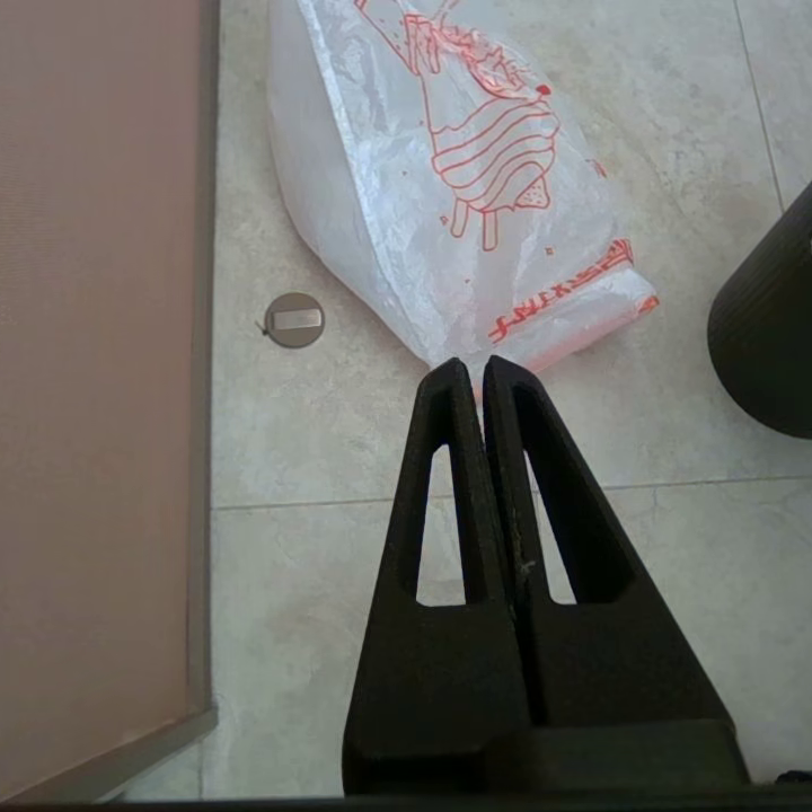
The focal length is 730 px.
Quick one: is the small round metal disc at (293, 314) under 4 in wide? Yes
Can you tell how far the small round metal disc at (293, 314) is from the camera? About 28.7 in
